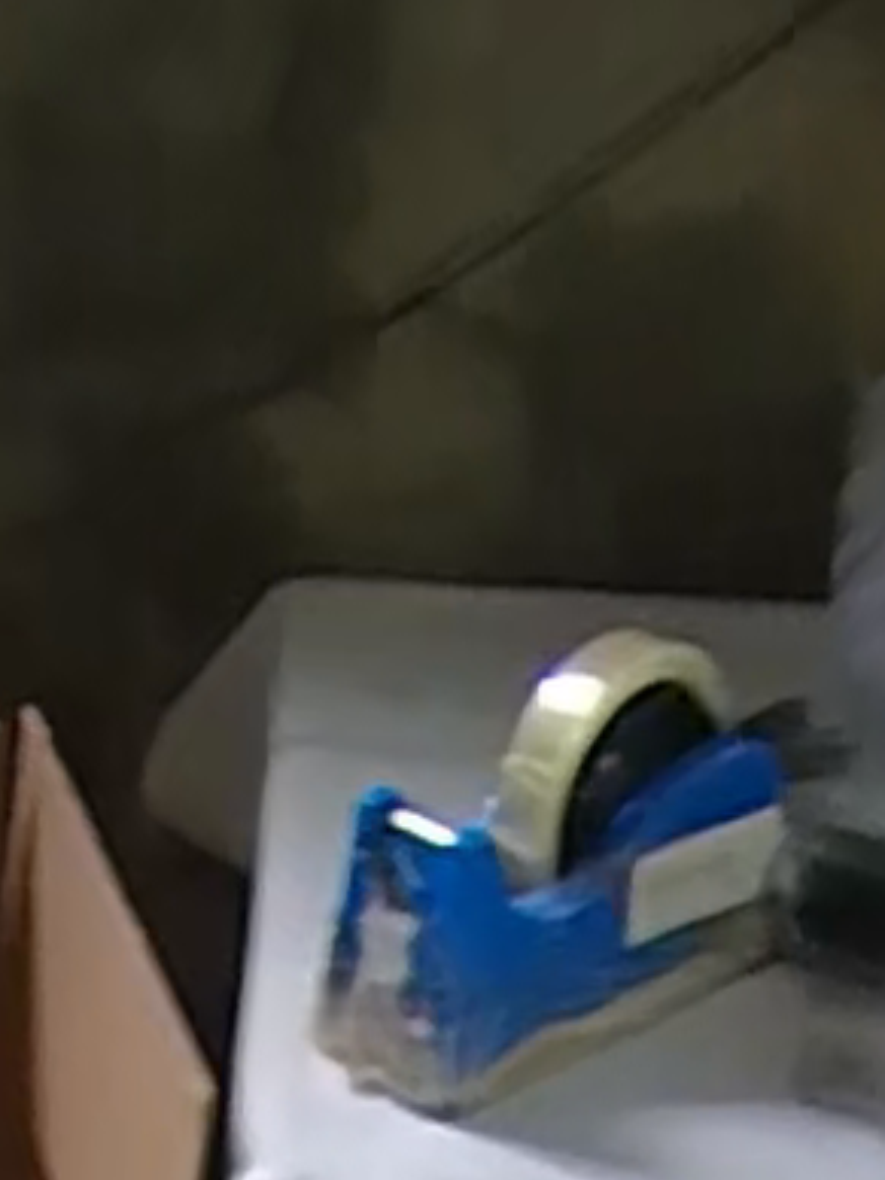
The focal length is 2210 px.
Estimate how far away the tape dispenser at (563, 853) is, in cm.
68.6
